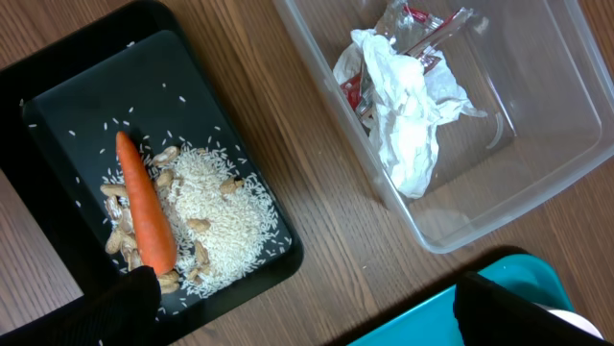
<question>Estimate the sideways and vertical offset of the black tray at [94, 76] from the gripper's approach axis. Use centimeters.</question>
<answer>20.3 cm to the left, 2.7 cm up</answer>
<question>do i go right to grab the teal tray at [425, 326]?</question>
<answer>yes</answer>
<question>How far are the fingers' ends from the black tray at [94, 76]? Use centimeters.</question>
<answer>30.9 cm</answer>
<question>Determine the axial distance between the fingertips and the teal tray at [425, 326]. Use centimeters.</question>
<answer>15.6 cm</answer>
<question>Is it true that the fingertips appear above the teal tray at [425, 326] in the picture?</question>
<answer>yes</answer>
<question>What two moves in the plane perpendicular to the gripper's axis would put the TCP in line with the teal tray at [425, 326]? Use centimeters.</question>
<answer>12.6 cm to the right, 22.0 cm down</answer>
